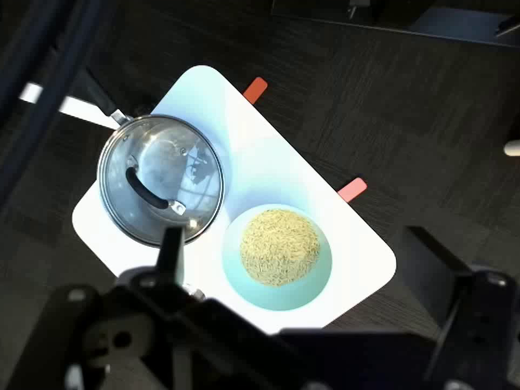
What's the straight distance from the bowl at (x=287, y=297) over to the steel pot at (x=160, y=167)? 25.4 centimetres
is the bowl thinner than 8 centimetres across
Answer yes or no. no
